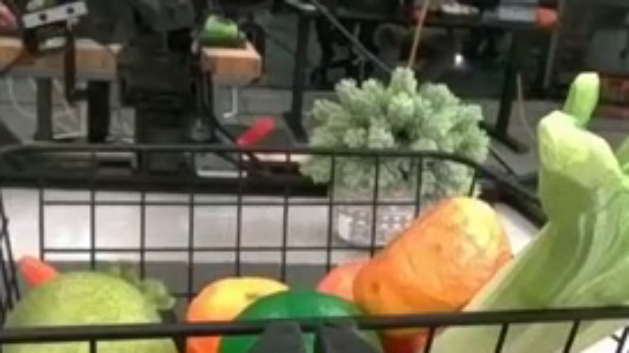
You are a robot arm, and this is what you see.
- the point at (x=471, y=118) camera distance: 636 mm
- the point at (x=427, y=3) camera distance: 4298 mm
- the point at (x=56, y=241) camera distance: 597 mm
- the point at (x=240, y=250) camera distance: 555 mm
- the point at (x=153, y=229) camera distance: 639 mm
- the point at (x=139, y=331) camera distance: 240 mm
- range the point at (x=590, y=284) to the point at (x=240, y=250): 337 mm
